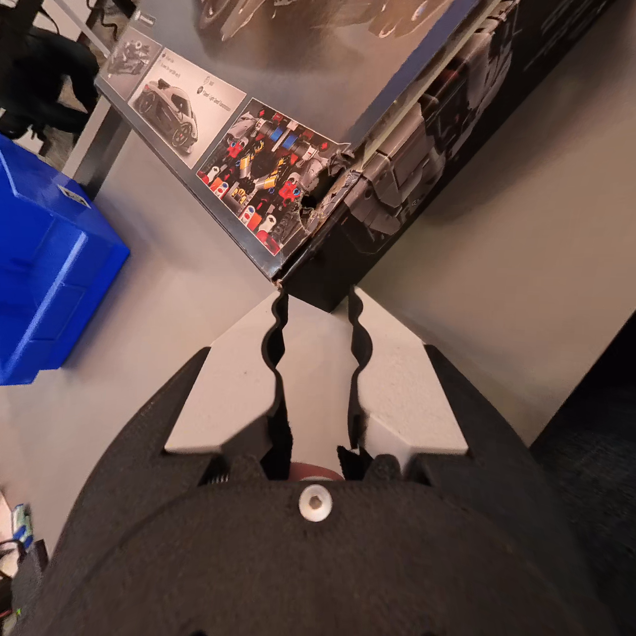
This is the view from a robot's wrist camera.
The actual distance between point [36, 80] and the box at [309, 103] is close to two hundred thirty-eight centimetres.
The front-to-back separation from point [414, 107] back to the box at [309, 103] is three centimetres.
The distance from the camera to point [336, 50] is fourteen centimetres.
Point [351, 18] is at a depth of fourteen centimetres.
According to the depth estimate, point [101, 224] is thirty-four centimetres from the camera.
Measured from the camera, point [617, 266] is thirteen centimetres away.
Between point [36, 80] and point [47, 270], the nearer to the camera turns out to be point [47, 270].
